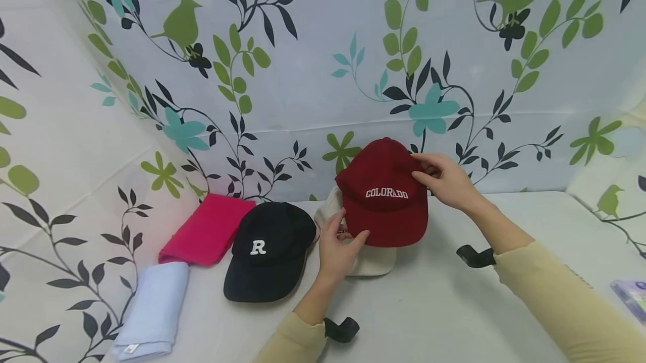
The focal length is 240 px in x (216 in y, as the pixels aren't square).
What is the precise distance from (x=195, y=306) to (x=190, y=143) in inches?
15.81

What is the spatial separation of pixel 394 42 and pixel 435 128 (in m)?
0.23

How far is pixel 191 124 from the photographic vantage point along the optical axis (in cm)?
56.7

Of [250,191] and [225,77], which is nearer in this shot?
[225,77]

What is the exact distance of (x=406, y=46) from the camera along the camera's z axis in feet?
1.48

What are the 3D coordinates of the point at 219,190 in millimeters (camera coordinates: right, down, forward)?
(-313, 30, 708)

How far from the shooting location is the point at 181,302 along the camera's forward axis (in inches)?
19.07

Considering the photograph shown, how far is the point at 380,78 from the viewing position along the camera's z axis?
0.49 meters

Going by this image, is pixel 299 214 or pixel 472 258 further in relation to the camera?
pixel 299 214

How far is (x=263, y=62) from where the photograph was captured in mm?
469

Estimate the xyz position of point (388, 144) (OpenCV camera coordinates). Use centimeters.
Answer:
(11.7, -7.9, 46.9)

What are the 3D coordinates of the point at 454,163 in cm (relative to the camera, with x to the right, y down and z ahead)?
(20.9, -3.3, 40.1)

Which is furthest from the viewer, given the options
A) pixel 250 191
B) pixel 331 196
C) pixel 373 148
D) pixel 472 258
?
pixel 250 191

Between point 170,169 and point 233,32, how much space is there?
393mm

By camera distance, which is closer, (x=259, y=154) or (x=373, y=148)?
(x=373, y=148)

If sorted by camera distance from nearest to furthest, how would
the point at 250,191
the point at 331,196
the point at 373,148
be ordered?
1. the point at 373,148
2. the point at 331,196
3. the point at 250,191

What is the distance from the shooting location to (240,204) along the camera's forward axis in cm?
70.6

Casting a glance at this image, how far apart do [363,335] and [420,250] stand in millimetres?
225

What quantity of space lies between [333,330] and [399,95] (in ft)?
1.64

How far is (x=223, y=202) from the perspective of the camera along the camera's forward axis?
0.71m

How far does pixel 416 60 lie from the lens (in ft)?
1.54

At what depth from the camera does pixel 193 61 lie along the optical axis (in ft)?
1.55

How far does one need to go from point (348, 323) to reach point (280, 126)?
1.494ft
